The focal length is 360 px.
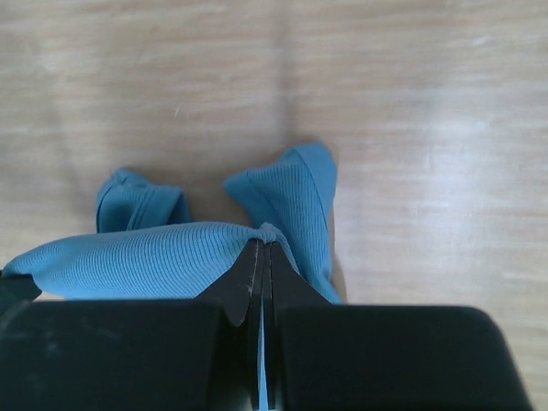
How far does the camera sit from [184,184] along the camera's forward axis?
0.234 meters

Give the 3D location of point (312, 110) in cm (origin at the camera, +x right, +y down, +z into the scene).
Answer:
(2.2, -5.3, 20.2)

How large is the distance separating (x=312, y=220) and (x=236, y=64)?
97 mm

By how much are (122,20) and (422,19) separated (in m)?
0.164

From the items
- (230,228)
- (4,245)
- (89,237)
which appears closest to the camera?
(230,228)

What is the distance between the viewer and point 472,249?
21.4cm

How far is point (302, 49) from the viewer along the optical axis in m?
0.192

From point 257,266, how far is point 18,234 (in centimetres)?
25.9

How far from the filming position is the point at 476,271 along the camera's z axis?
0.218 m

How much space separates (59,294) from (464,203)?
9.02 inches

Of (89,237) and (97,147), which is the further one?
(97,147)

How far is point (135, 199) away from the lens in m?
0.221

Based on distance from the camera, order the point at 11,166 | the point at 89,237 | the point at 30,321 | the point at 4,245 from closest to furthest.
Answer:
the point at 30,321
the point at 89,237
the point at 11,166
the point at 4,245

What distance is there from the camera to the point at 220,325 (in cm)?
4.1

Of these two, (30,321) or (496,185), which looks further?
(496,185)

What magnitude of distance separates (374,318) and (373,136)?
7.08 inches

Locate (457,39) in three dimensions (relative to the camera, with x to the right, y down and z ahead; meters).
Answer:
(0.091, -0.082, 0.177)

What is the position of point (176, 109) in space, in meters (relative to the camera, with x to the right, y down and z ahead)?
(-0.059, -0.058, 0.217)

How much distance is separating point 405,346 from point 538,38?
0.201 metres

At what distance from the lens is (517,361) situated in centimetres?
23.5

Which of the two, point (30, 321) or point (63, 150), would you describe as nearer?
point (30, 321)

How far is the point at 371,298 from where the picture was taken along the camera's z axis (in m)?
0.239

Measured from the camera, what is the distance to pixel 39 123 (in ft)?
0.783
